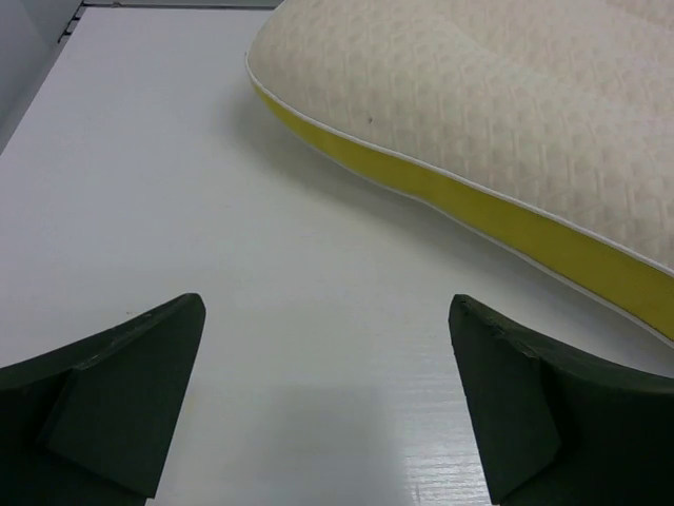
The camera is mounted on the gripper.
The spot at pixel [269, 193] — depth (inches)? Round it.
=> around 11 in
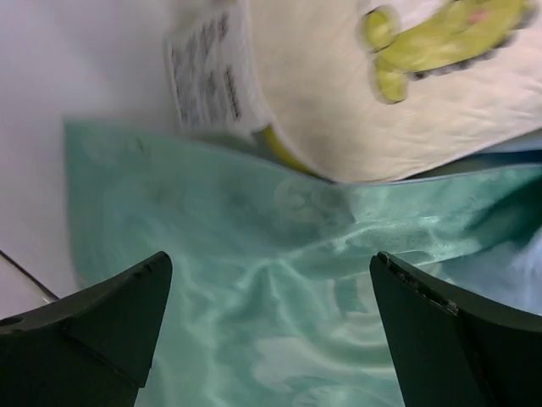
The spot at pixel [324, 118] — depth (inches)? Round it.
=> around 5 in
